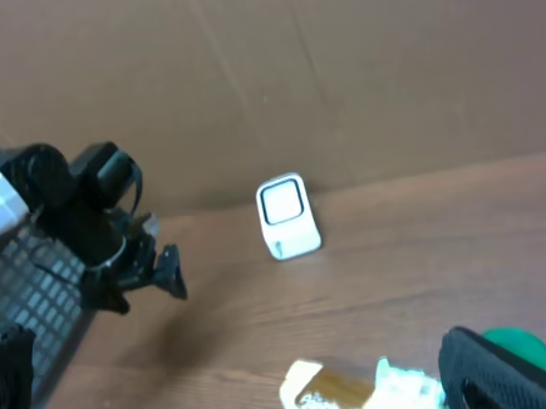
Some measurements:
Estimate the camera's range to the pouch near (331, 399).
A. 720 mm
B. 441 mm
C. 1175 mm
B.
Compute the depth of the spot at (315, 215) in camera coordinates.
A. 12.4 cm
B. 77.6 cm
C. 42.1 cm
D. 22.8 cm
B.
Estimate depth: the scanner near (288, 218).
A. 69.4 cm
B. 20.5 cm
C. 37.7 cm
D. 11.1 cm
A.
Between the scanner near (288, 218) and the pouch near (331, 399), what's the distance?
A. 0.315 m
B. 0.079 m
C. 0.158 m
A.
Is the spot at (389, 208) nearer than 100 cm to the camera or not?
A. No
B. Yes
B.
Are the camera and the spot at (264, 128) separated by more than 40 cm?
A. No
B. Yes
B.
